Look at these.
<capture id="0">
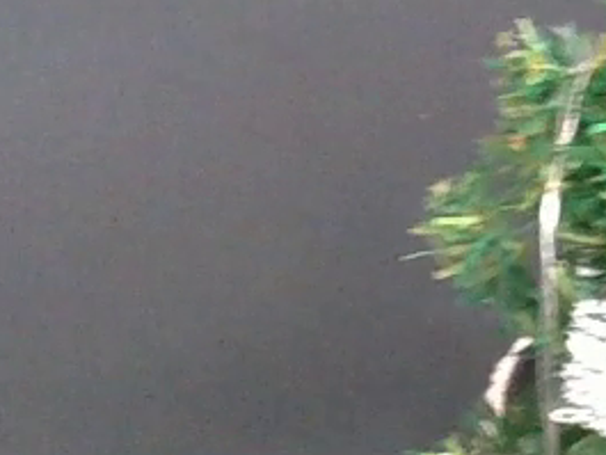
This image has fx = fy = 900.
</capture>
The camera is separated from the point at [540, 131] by 22 centimetres.
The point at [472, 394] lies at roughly 41 centimetres from the camera.
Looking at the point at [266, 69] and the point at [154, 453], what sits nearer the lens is the point at [154, 453].
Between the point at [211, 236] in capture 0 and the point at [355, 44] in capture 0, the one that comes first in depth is the point at [211, 236] in capture 0.
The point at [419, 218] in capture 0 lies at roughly 46 centimetres from the camera.
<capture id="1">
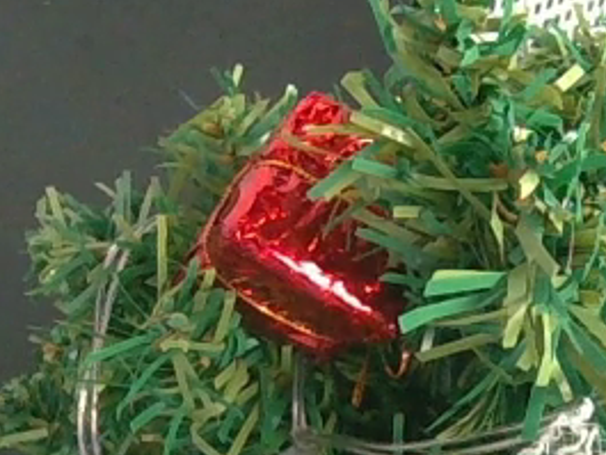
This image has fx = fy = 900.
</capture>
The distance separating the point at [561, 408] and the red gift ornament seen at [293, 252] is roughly 5 centimetres.
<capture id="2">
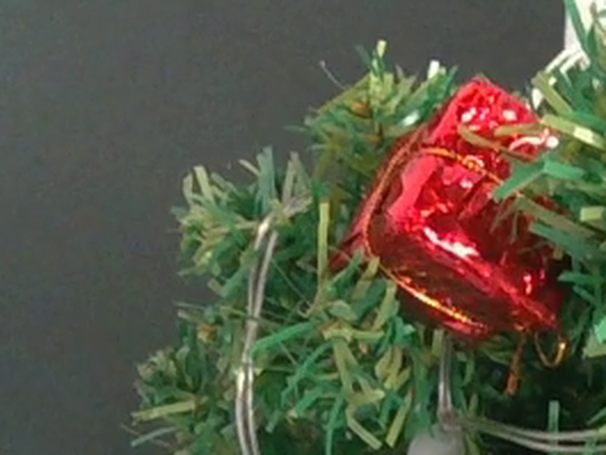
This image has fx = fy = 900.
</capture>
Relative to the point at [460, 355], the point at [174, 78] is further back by 31 centimetres.
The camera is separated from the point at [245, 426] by 18 centimetres.
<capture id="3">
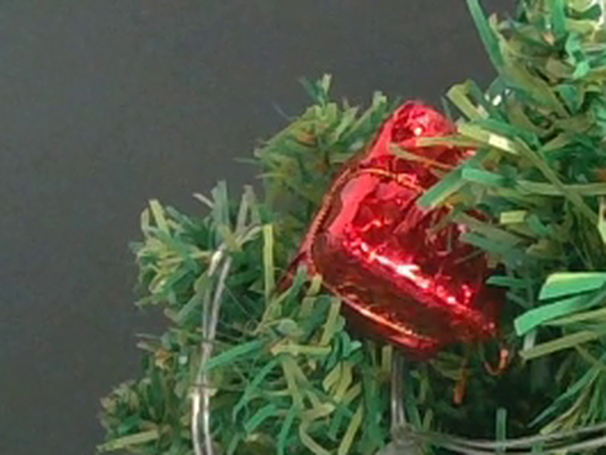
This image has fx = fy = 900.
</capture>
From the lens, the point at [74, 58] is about 52 centimetres away.
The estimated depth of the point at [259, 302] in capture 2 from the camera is 18 centimetres.
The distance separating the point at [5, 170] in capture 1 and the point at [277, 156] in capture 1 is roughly 34 centimetres.
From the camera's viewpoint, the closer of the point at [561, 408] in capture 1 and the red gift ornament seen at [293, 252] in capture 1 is the point at [561, 408] in capture 1.
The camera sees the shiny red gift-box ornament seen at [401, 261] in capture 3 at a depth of 16 centimetres.
